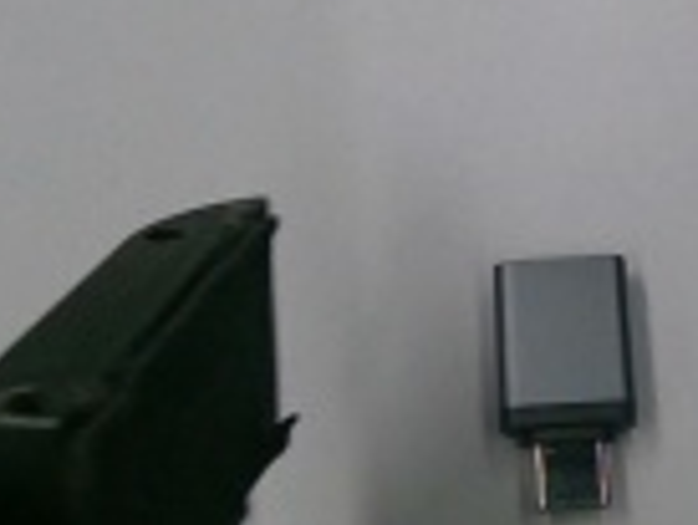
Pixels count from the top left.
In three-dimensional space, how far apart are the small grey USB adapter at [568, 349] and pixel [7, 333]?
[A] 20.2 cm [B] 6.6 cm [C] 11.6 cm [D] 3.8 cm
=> [B] 6.6 cm
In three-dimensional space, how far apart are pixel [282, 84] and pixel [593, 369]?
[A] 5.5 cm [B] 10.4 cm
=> [A] 5.5 cm
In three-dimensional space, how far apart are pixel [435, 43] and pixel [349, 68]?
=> 1.1 cm
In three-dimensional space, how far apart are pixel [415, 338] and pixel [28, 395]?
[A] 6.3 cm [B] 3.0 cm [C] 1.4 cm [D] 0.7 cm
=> [A] 6.3 cm
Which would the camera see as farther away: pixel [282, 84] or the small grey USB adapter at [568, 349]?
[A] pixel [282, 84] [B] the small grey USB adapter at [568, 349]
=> [A] pixel [282, 84]
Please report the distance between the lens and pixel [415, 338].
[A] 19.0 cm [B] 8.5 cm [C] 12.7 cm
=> [C] 12.7 cm
